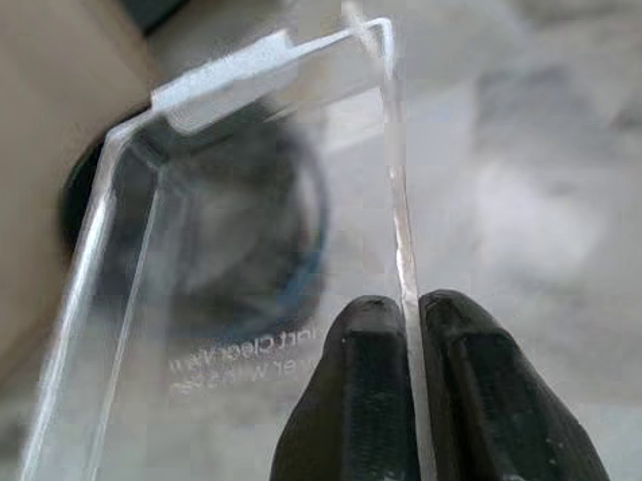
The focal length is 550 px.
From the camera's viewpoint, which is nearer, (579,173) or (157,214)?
(157,214)

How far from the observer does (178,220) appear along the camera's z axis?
0.16 metres

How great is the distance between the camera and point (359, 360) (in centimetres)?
6.5

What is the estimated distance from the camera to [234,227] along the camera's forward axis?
0.15 metres

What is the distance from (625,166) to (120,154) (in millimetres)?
826

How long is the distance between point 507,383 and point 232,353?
0.08 m

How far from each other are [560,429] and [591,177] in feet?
2.77

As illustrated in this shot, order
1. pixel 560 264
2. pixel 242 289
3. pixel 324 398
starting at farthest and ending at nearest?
pixel 560 264, pixel 242 289, pixel 324 398

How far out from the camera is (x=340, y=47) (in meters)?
0.15

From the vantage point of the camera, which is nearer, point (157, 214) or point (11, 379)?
point (157, 214)

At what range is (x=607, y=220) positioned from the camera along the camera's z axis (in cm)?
77.7

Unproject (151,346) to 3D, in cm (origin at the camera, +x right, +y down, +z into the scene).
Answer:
(-4.1, 2.6, 13.6)

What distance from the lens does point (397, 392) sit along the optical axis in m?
0.06

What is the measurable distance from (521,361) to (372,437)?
0.03 meters

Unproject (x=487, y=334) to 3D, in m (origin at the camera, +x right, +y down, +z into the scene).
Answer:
(0.023, 0.013, 0.073)

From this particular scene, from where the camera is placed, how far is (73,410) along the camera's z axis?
4.84 inches

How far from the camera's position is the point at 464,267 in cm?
78.9

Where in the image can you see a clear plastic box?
(256,208)
